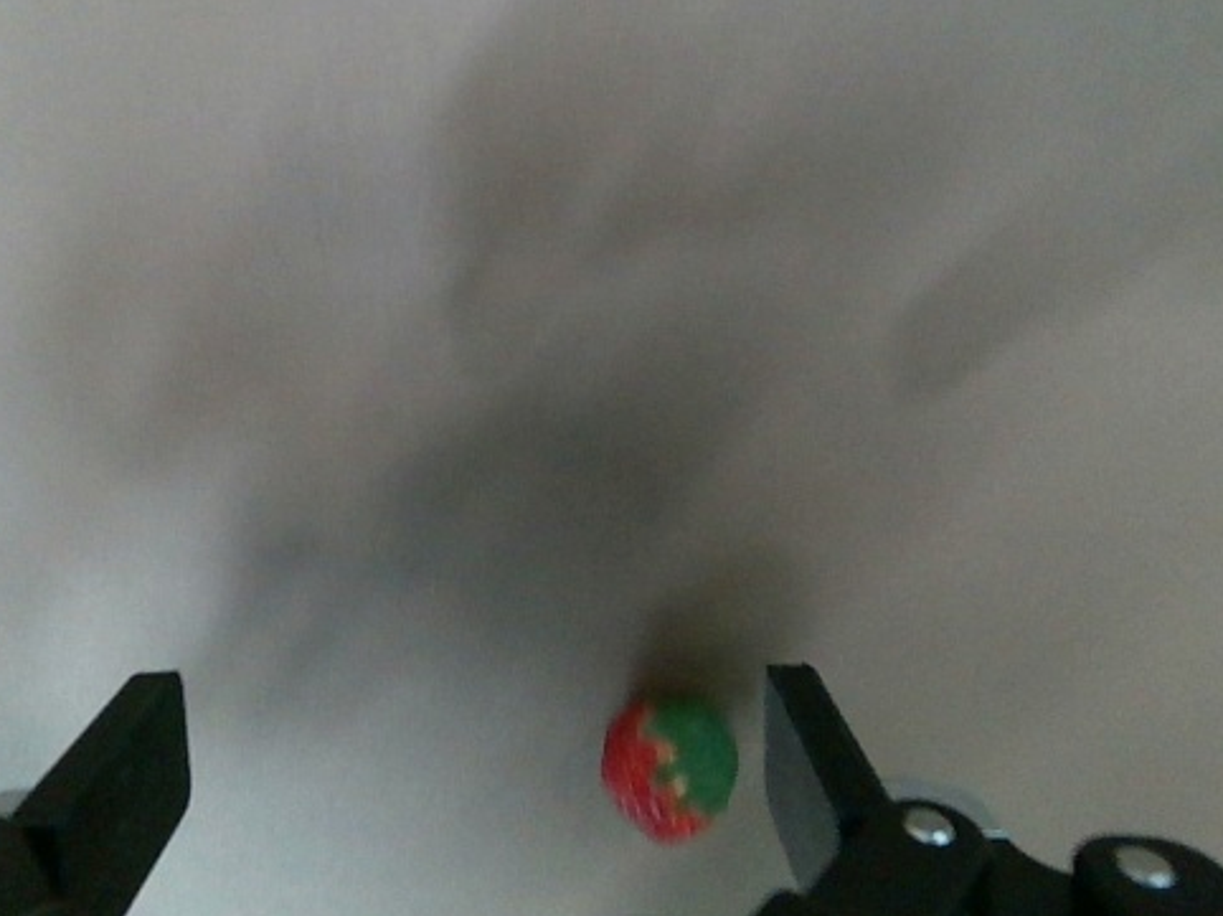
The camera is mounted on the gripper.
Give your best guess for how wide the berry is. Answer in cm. It's about 3.0 cm across.
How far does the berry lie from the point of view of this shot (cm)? It's 21.2 cm away.
